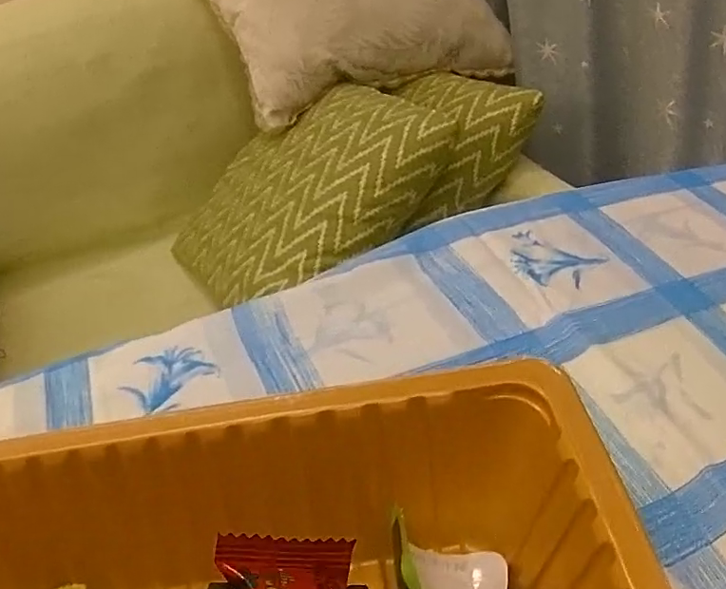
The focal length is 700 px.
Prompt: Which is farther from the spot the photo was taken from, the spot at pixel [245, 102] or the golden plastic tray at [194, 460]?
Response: the spot at pixel [245, 102]

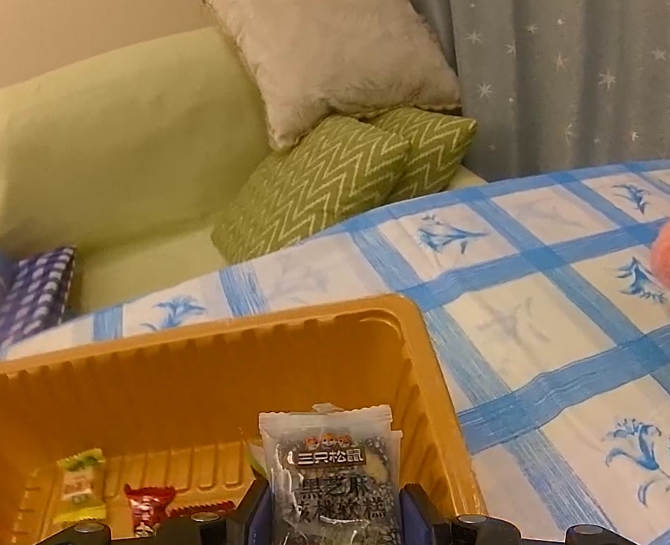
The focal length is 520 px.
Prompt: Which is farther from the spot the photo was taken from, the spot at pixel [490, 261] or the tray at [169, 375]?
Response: the spot at pixel [490, 261]

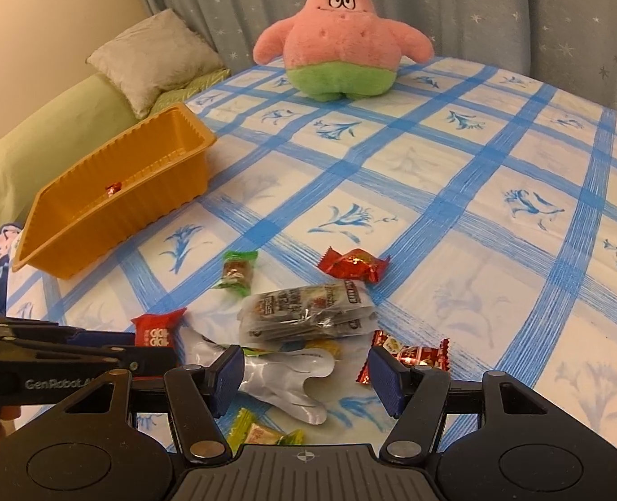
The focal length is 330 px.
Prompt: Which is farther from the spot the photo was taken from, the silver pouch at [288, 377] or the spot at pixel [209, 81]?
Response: the spot at pixel [209, 81]

